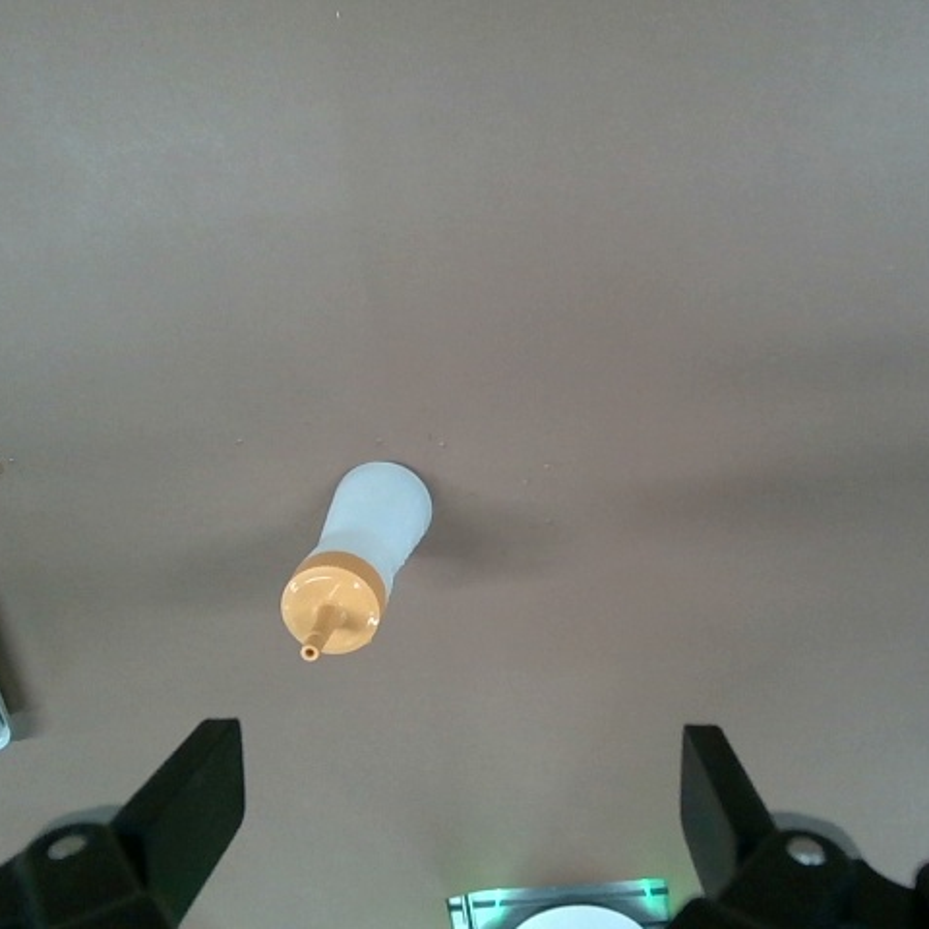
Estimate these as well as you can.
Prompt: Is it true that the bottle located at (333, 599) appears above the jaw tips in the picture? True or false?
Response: True.

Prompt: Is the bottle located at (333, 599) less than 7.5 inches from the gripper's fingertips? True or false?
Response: False.

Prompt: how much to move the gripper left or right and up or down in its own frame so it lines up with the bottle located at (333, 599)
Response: Left: 3.3 inches, then down: 1.4 inches.

